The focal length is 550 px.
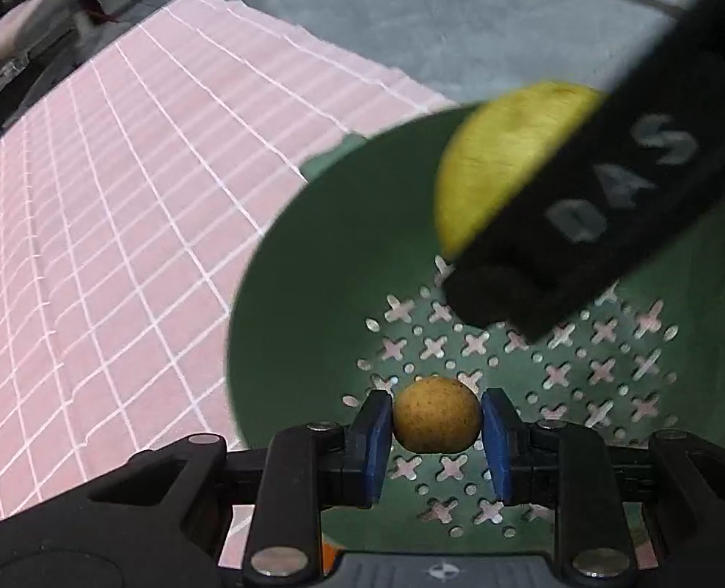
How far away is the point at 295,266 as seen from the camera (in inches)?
9.57

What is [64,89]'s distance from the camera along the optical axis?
28.02 inches

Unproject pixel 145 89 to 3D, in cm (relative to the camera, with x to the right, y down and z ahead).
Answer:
(-26.1, -23.4, 57.7)

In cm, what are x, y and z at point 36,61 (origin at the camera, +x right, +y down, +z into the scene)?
(-148.5, -98.7, 195.2)

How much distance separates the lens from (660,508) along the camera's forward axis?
0.079 meters

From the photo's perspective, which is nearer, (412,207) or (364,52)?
(412,207)

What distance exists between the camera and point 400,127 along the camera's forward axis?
242mm

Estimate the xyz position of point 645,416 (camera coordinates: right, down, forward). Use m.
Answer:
(0.119, 0.054, 0.208)

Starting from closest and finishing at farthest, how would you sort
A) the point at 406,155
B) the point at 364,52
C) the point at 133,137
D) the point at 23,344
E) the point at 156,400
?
the point at 406,155, the point at 156,400, the point at 23,344, the point at 133,137, the point at 364,52

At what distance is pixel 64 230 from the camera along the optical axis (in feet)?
1.525

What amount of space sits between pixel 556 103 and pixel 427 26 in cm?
126.3

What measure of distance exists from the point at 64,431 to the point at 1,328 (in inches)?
6.80

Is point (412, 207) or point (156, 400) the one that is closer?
point (412, 207)

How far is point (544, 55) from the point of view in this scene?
1.020m

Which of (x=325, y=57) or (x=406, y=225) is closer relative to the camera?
(x=406, y=225)

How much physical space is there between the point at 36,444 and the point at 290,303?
245 millimetres

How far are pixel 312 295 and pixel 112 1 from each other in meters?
3.311

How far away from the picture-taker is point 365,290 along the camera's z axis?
0.898 feet

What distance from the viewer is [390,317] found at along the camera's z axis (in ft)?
0.917

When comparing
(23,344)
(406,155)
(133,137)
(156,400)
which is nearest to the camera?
(406,155)

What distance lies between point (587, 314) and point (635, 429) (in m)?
0.062

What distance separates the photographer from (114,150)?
51.4 centimetres

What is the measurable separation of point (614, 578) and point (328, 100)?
41.6 cm
